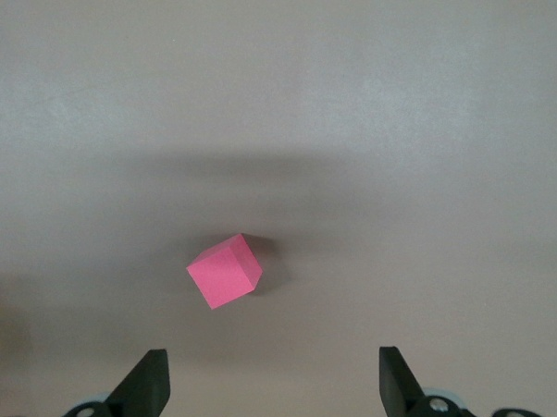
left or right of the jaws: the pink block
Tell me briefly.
Hmm, left.
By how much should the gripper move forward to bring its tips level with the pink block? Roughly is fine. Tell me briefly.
The pink block: 10 inches.
